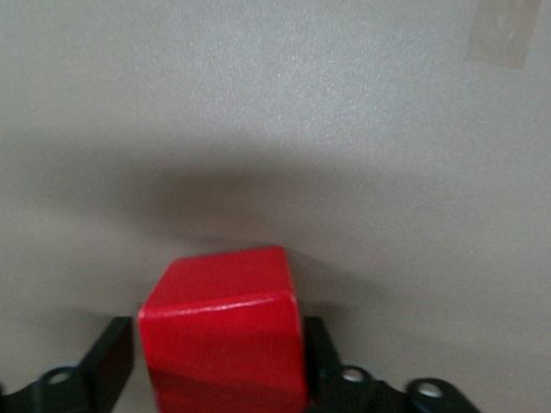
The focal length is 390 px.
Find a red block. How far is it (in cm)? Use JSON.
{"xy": [219, 323], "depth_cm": 11.6}
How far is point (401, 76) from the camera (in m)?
0.149
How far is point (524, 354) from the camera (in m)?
0.162
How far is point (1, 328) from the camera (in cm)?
17.1
